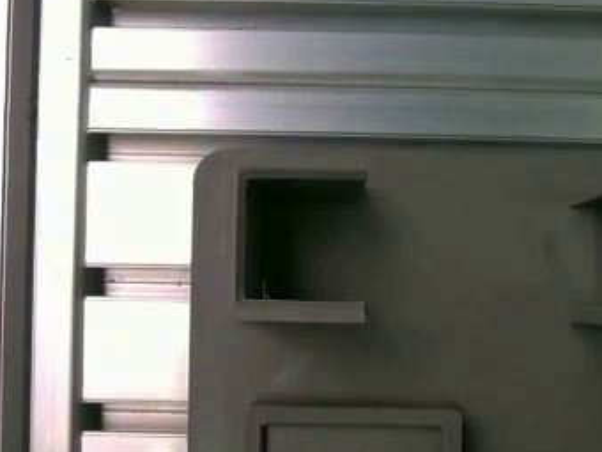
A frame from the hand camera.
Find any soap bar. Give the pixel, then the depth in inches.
I don't see any soap bar in this image.

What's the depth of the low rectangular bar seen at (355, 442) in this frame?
7.3 inches

